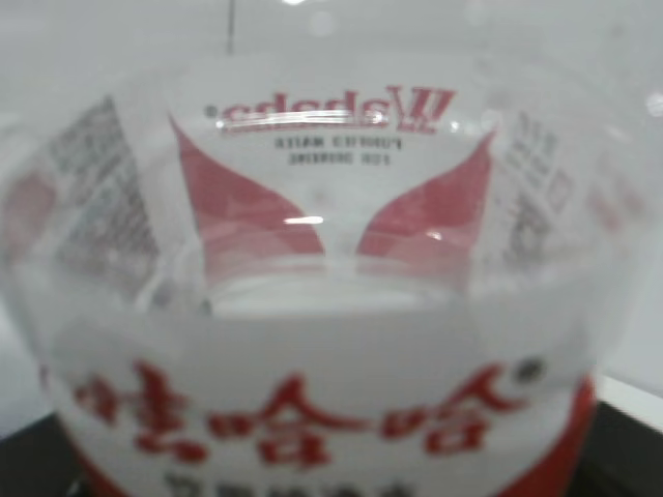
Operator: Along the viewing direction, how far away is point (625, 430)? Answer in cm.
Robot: 6.9 centimeters
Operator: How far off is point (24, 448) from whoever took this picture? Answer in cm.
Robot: 6.6 centimeters
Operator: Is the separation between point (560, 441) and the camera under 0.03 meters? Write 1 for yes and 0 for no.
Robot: 0
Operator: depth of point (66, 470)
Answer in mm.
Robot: 61 millimeters
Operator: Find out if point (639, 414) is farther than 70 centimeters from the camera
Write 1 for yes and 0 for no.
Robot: 0
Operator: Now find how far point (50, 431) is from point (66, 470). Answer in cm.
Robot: 1.2 centimeters
